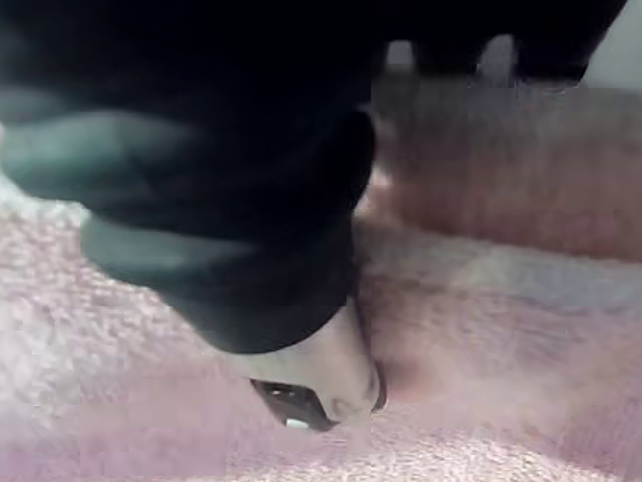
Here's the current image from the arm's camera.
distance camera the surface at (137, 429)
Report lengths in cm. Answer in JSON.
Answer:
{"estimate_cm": 11.8}
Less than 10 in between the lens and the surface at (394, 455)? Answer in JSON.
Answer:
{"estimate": true}
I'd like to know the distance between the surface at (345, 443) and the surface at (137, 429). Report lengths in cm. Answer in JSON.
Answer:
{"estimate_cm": 5.5}
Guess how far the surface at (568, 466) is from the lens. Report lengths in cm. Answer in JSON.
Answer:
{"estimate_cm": 11.2}
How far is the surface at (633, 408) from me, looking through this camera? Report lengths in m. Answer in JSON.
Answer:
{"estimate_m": 0.115}
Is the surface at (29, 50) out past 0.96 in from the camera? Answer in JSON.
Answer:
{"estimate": true}
